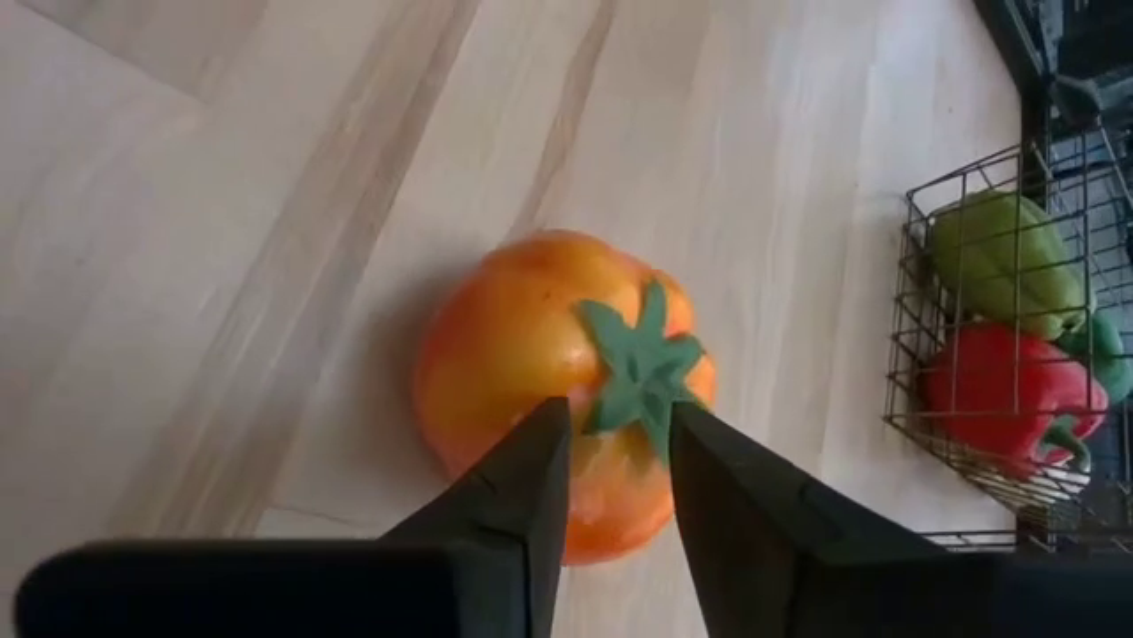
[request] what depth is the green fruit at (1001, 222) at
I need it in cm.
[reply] 33.8 centimetres
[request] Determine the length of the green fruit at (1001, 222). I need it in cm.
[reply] 9.7 centimetres
